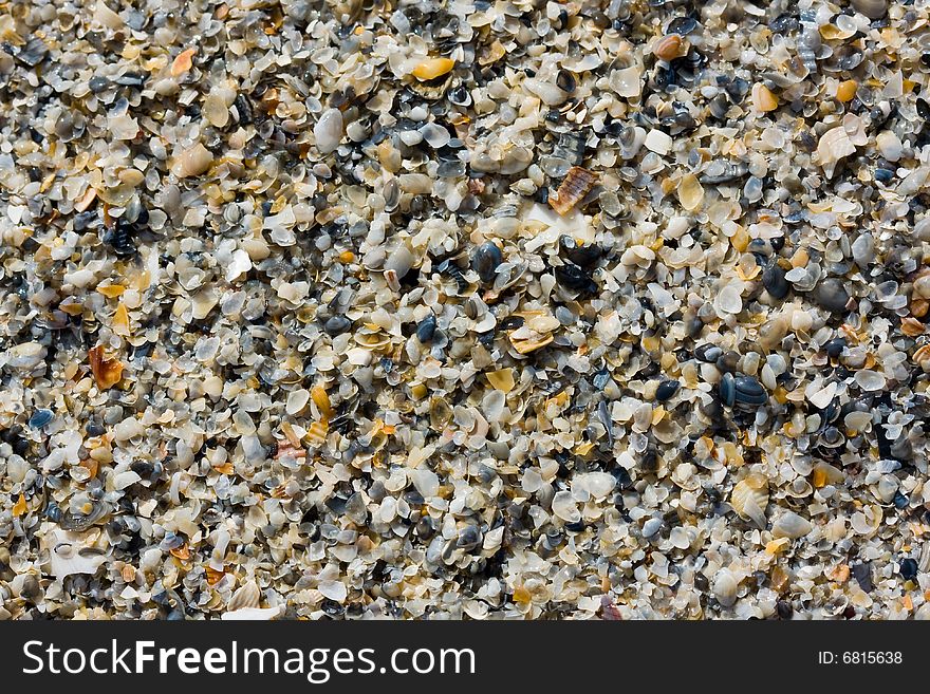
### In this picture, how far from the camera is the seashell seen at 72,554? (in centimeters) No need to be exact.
33 cm

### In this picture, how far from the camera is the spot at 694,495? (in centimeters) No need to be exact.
32 cm

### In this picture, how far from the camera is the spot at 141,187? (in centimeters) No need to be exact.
33 cm

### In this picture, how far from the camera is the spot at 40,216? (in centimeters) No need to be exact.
34 cm

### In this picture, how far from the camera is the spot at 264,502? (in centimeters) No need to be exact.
32 cm

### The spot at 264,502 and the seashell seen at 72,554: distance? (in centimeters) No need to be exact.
5 cm

